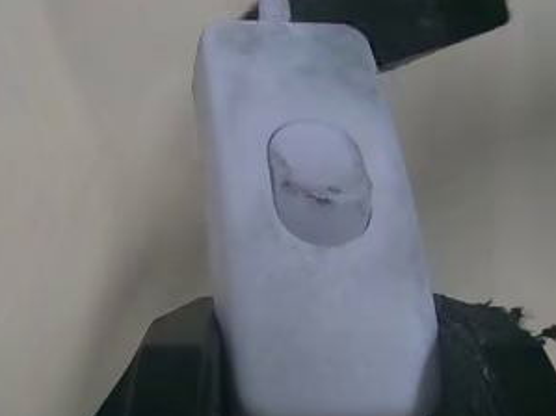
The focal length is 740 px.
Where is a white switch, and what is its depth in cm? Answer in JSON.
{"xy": [313, 229], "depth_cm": 8.7}
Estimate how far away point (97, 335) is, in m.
0.21
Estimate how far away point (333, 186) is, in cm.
9.0
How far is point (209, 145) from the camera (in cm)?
9.3
